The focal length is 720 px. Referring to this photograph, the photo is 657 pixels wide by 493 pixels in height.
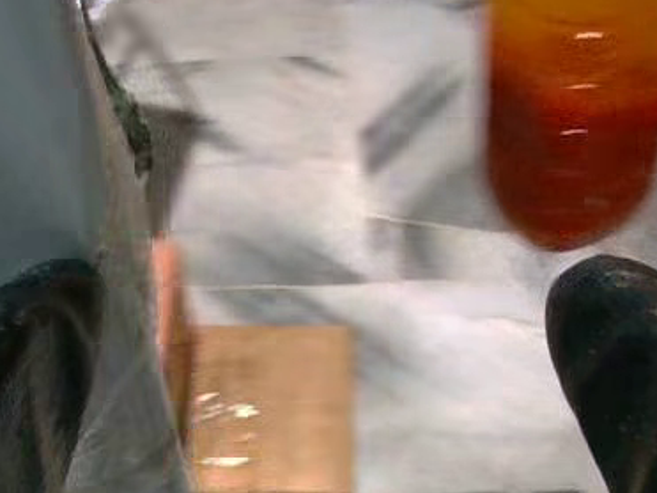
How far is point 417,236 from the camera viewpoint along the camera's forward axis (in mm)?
1122

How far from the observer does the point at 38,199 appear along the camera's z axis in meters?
0.094

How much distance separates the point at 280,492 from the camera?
2.803 feet

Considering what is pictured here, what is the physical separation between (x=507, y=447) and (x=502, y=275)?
0.270 m

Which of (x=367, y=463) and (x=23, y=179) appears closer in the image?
(x=23, y=179)

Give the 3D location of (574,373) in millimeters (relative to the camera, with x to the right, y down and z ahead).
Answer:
(32, 17, 96)

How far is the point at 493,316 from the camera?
103.0cm

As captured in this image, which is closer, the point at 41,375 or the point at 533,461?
the point at 41,375

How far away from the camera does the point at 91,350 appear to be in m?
0.090

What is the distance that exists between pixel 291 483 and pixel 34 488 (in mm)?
828

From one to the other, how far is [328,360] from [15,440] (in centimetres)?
90.3

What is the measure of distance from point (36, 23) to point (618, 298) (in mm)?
76

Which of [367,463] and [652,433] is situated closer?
[652,433]

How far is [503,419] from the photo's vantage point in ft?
3.057

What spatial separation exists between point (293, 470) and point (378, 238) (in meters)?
0.393

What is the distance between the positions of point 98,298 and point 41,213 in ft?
0.054

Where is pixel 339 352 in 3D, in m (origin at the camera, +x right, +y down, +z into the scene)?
(0.013, 0.142, 0.971)

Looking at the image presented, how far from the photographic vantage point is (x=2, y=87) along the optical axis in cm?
8.3

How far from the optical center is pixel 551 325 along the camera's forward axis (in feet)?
0.344

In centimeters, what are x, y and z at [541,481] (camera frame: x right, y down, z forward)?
(25.8, 28.7, 89.0)

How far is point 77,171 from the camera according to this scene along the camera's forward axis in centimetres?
9.4
